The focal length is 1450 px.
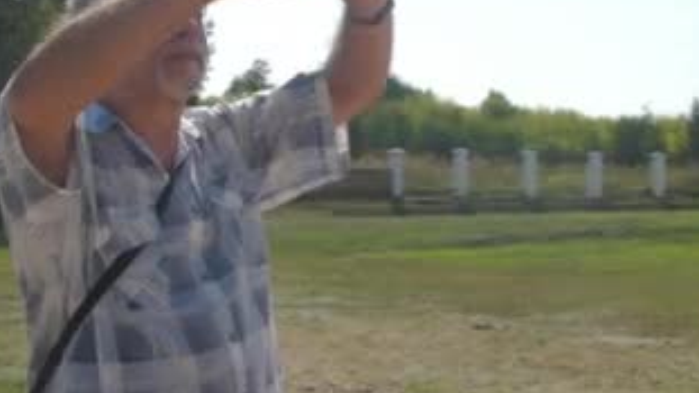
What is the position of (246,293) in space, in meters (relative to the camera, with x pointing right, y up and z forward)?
(-0.18, -0.17, 2.57)

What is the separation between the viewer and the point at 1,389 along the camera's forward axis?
1103 cm

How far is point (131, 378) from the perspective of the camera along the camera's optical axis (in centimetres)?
237

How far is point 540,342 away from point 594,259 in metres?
10.6

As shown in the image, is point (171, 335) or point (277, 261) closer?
point (171, 335)

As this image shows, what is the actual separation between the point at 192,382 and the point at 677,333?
491 inches

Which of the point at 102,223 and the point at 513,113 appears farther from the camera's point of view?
the point at 513,113

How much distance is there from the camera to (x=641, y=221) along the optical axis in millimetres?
34853

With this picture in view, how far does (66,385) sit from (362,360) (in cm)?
1022

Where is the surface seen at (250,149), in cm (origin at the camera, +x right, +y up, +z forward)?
(-19, 9, 281)

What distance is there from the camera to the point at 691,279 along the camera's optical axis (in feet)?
66.2

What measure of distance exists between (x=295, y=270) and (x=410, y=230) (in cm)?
945

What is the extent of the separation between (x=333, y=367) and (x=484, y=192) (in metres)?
32.6

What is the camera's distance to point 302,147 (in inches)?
112

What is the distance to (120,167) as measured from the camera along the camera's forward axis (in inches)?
95.6

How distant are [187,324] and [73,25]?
21.5 inches

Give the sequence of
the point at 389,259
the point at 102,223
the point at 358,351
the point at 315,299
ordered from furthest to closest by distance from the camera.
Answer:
the point at 389,259
the point at 315,299
the point at 358,351
the point at 102,223

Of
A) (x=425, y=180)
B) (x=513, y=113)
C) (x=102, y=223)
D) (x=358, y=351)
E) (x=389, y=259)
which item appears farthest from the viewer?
(x=513, y=113)

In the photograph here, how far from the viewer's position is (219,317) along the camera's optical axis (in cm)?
246

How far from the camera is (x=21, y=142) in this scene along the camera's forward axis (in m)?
2.25

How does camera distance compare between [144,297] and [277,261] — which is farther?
[277,261]

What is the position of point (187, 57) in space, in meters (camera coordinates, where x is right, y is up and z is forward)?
(-0.28, 0.24, 2.52)

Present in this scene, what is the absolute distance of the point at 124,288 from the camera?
2365 mm
